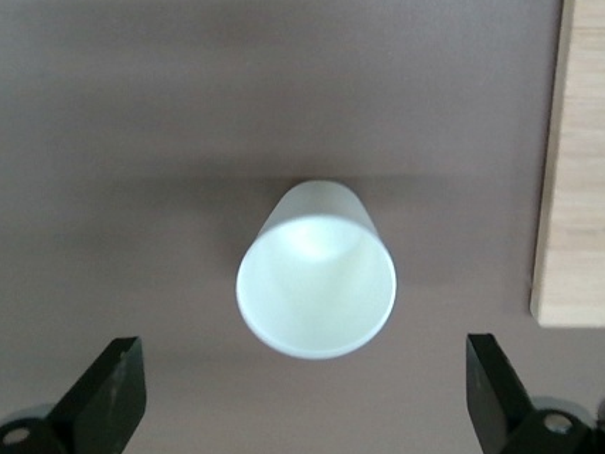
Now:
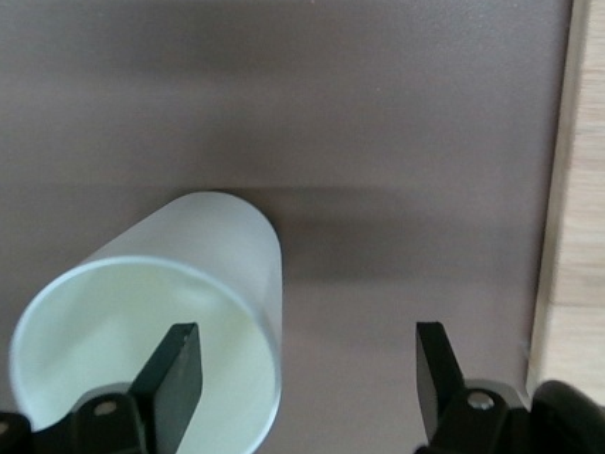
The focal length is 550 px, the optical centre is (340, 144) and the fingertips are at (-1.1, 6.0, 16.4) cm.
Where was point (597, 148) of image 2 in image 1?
[574, 145]
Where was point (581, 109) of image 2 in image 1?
[564, 121]
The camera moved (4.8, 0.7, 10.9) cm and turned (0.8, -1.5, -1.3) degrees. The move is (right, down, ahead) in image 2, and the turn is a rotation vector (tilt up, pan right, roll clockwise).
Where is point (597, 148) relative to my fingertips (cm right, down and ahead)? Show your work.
In image 1: (574, 145)
Lens distortion: small, but the shift is too small to rely on once the turn is undone
Depth by eye ≈ 20.1 cm
Right of the camera = (x − centre x) × depth / focal length = (597 − 340) × 20.1 / 550 = 9.4 cm
Down from the camera = (y − centre y) × depth / focal length = (148 − 144) × 20.1 / 550 = 0.1 cm
Offset = (right, down, depth) − fingertips = (9.4, 0.1, 20.1) − (-1.1, 6.0, 16.4) = (10.5, -5.9, 3.7) cm
Would closing now pinch that exact spot? no
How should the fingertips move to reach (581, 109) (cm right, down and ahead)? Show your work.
In image 1: (564, 121)
Lens distortion: small
Without the rotation = (564, 121) rotated by (-0.8, 1.5, 1.3) degrees = (581, 134)
Parallax in y = 134 − 109 = 25 px
Pixels from centre = 134 − 144 = -10 px
Depth = (focal length × move down − pixels from centre × move ahead) / parallax = (550 × 0.7 − (-10) × 10.9) / 25 = (385 − (-109)) / 25 = 494 / 25 = 19.8 cm
Right of the camera = (x − centre x) × depth / focal length = (581 − 340) × 19.8 / 550 = 8.7 cm
Down from the camera = (y − centre y) × depth / focal length = (109 − 144) × 19.8 / 550 = -1.3 cm
Offset = (right, down, depth) − fingertips = (8.7, -1.3, 19.8) − (-1.1, 6.0, 16.4) = (9.8, -7.3, 3.4) cm
Would closing now pinch that exact spot? no
